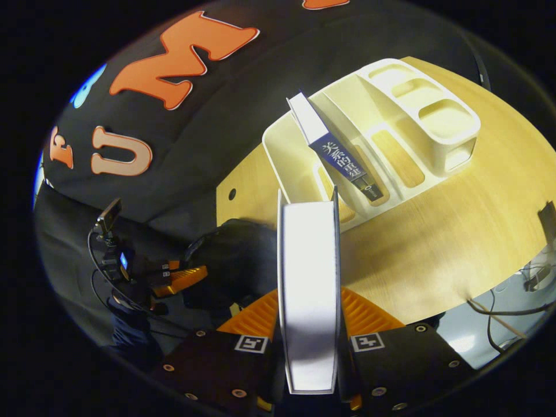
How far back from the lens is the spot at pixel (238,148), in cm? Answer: 72.9 cm.
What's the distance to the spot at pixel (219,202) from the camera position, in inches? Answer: 34.1 in.
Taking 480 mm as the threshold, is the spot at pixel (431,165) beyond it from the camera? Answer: No.
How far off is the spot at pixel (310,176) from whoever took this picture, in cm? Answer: 46.8 cm.
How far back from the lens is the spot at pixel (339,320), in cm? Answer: 8.3 cm.
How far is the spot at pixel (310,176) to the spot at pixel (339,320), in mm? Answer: 422 mm.
